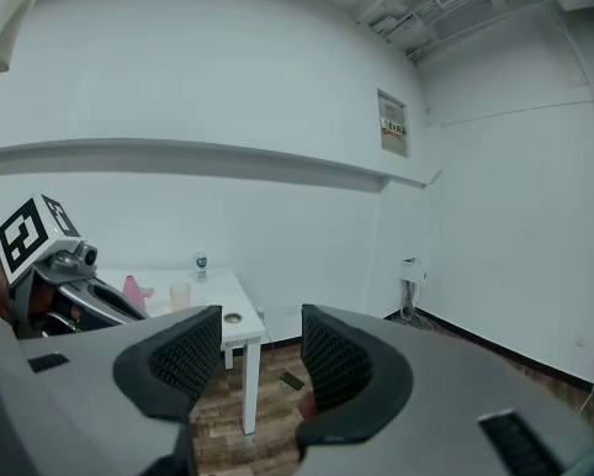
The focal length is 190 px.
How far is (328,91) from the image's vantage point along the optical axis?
3.599 ft

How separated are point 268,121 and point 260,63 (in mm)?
407

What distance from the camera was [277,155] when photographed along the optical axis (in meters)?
1.131

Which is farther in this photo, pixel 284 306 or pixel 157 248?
pixel 284 306

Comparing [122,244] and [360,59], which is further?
[360,59]

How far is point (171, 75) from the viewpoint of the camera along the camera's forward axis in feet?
2.045

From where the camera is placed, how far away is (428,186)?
74.31 inches

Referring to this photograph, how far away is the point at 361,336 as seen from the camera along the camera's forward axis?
81mm

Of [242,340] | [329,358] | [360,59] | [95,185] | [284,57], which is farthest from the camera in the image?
[360,59]

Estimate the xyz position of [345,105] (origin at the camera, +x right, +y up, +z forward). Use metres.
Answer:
(0.394, 0.956, 1.184)

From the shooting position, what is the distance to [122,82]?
1.628ft

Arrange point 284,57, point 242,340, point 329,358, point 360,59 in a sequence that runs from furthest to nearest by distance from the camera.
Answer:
1. point 360,59
2. point 284,57
3. point 242,340
4. point 329,358

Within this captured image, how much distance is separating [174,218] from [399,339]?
1126 millimetres

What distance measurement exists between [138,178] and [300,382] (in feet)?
5.444

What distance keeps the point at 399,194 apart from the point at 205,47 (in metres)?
1.949

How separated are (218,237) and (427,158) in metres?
2.254

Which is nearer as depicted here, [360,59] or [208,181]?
[208,181]

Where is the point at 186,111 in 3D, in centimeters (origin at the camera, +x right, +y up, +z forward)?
(-54.4, 64.5, 71.3)

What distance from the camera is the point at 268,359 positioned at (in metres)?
1.341

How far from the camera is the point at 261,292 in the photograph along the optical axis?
127.5 centimetres

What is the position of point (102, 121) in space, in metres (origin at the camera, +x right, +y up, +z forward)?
(-0.936, 0.563, 0.502)

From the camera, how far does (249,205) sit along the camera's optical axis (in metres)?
1.121

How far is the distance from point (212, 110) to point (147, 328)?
107.2 cm
